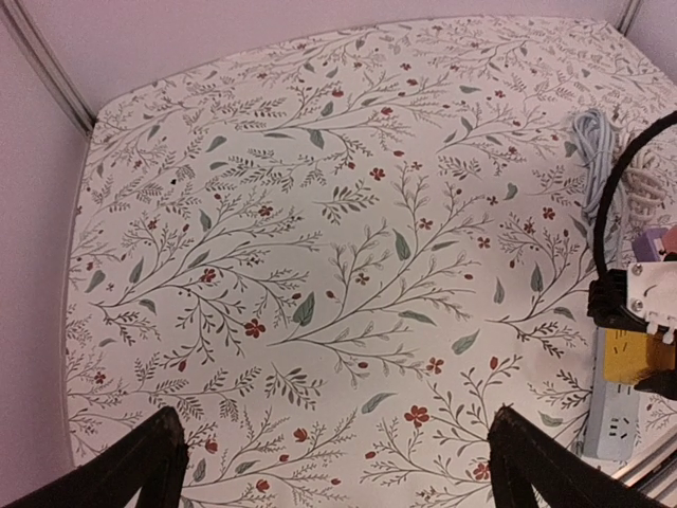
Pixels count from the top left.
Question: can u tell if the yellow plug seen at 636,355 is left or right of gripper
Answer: right

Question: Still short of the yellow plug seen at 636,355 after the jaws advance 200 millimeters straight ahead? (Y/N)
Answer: N

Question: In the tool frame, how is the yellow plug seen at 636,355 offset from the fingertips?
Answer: right: 232 millimeters, down: 74 millimeters, forward: 89 millimeters

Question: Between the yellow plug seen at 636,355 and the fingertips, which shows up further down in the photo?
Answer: the fingertips

